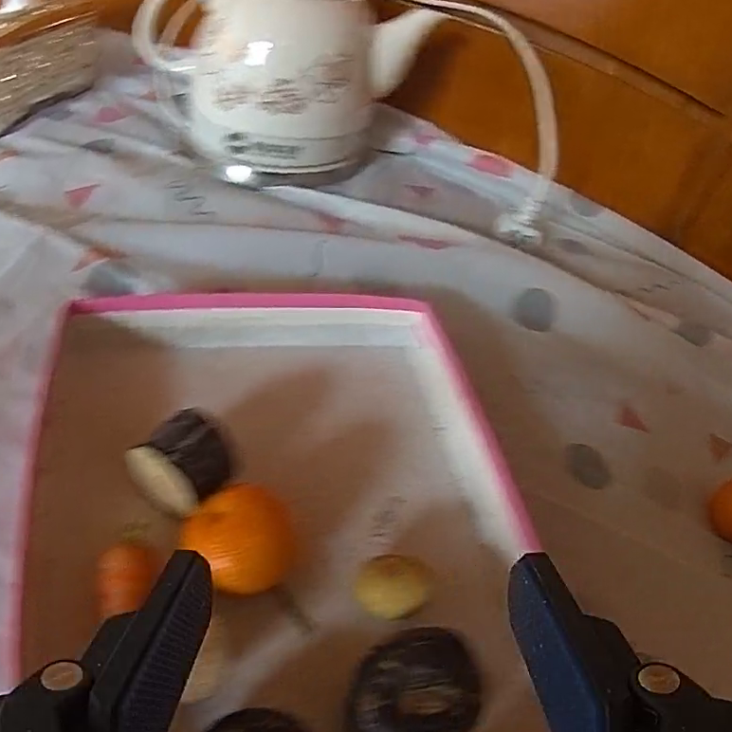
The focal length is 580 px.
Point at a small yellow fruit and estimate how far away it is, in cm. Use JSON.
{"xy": [392, 586], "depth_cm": 20.3}
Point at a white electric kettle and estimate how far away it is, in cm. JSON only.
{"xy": [286, 68], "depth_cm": 35.3}
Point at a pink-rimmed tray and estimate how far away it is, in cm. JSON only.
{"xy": [344, 402], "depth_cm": 28.4}
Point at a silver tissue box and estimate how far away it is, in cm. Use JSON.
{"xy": [2, 64], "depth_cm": 37.4}
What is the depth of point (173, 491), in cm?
20.7
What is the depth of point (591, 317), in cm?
36.8
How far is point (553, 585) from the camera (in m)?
0.102
